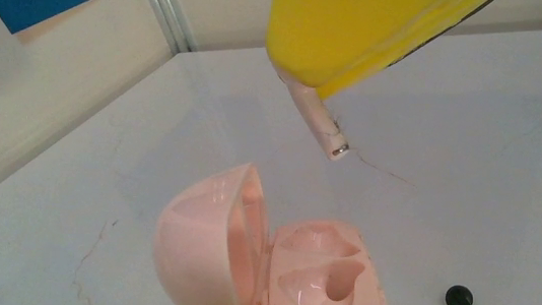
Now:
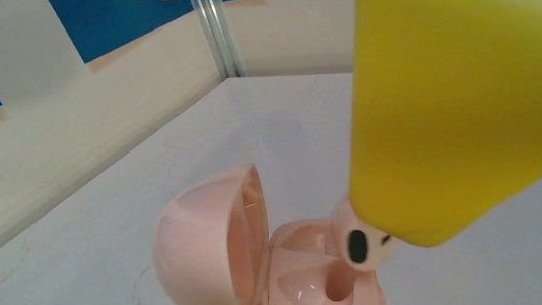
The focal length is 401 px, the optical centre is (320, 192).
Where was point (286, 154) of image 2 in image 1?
[240, 127]
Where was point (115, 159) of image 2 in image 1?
[55, 140]
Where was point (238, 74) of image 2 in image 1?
[189, 49]
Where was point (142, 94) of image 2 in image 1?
[83, 69]
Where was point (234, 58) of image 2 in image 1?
[185, 31]
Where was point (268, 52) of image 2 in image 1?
[220, 24]
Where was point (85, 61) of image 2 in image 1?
[12, 31]
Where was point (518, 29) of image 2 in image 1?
out of view
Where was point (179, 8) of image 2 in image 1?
out of view
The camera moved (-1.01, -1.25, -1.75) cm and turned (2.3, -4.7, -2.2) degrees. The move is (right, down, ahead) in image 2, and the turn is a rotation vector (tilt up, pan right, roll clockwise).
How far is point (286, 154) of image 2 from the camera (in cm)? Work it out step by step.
Same point in image 1: (240, 127)
Lens distortion: small
Without the rotation = (240, 127) rotated by (-2.3, 4.7, 2.2) degrees = (276, 142)
Parallax in y = 142 − 154 = -12 px
Pixels from centre = 142 − 192 = -50 px
Depth = (focal length × move down − pixels from centre × move ahead) ÷ parallax = (401 × (-1.25) − (-50) × (-1.75)) ÷ (-12) = (-501.25 − 87.5) ÷ (-12) = -588.75 ÷ (-12) = 49.1 cm
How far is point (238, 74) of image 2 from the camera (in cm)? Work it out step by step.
Same point in image 1: (189, 49)
Lens distortion: small
Without the rotation = (189, 49) rotated by (-2.3, 4.7, 2.2) degrees = (231, 66)
Parallax in y = 66 − 74 = -8 px, too small to triangulate
Depth by eye ≈ 81.8 cm
